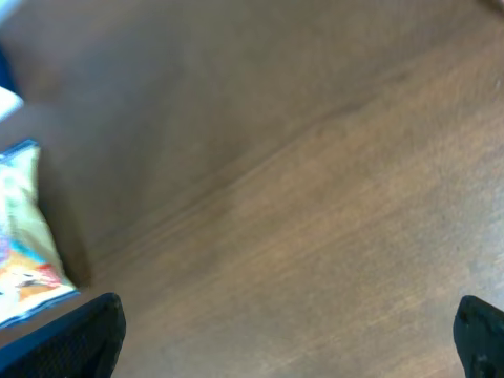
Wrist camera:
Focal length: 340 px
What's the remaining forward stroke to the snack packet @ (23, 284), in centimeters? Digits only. 23.7
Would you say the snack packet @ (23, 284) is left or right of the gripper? left
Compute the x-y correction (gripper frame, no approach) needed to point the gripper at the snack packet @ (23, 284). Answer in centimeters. left: 31.0 and down: 19.4
